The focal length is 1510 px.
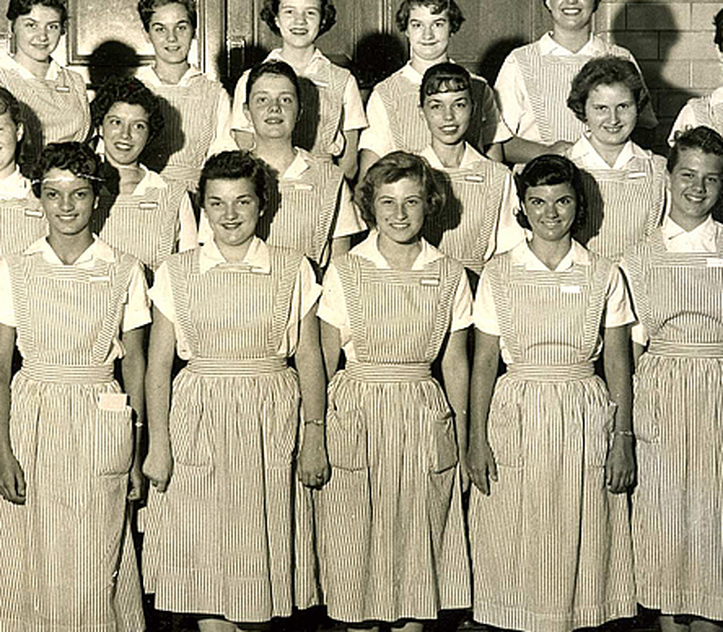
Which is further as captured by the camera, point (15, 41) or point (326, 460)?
point (15, 41)

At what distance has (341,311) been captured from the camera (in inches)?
167

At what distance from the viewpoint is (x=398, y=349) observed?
4222 mm

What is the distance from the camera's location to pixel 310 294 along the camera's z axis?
13.9 ft

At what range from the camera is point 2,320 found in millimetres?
4123

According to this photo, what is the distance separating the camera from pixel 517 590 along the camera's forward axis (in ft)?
14.2

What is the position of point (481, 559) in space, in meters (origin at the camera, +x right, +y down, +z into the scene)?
(0.35, 0.70, 4.37)

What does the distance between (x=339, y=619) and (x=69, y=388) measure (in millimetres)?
1002

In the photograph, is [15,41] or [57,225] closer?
[57,225]

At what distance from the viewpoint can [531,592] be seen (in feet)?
14.1

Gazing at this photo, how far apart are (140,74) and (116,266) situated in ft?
4.00

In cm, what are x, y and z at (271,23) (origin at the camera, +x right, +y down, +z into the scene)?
(-31, -99, 514)

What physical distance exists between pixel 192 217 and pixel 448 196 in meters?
0.81

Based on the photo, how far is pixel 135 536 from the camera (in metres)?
4.42

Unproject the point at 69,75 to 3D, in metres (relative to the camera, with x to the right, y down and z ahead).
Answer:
(-0.99, -0.82, 5.14)

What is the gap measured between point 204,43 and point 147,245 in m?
2.47

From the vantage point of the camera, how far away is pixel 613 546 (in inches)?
172

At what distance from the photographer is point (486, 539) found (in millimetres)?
4357

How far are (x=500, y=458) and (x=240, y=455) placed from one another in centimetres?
74

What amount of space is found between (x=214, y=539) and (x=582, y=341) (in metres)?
1.17
